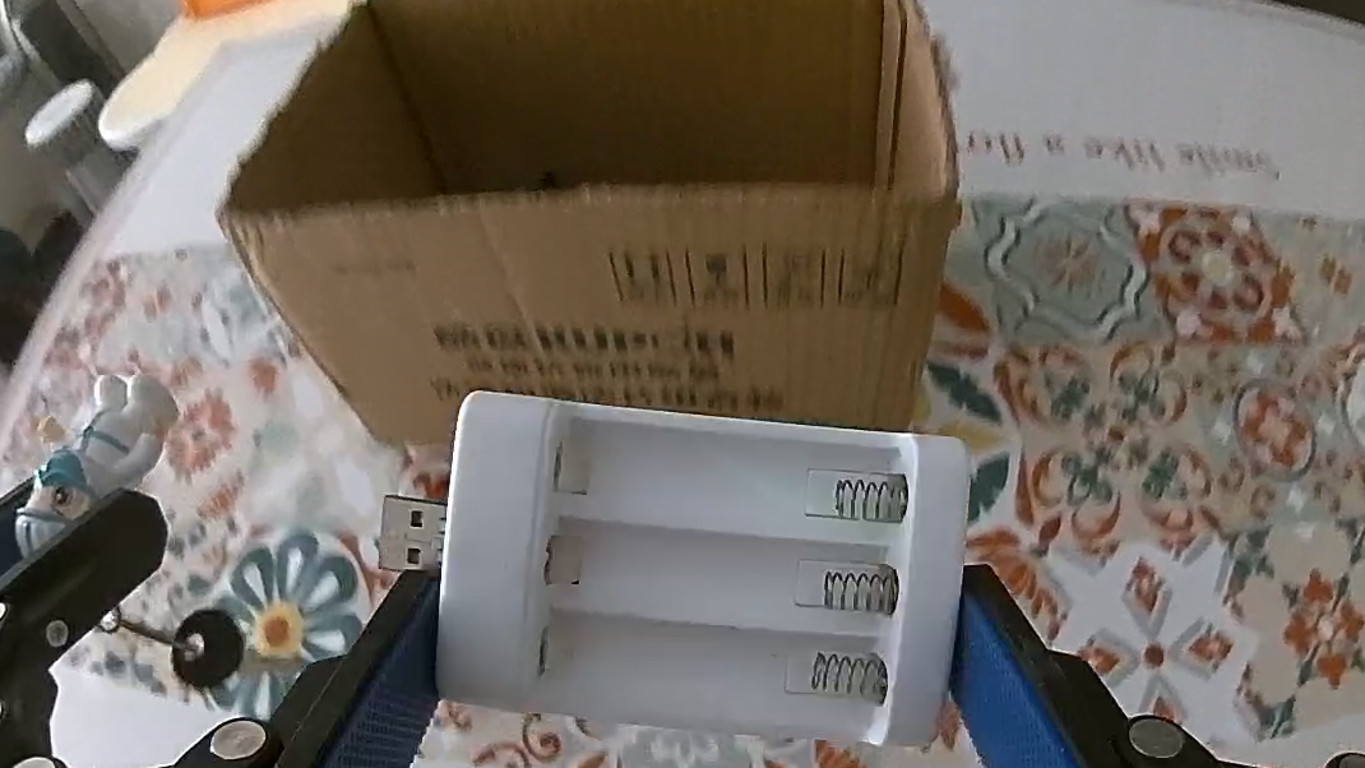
**Question:** How broad is the white USB battery charger?
**Answer:** 1.7 inches

**Question:** For the white USB battery charger and the little white-and-blue figurine, whose distance to the camera is larger?
**Answer:** the little white-and-blue figurine

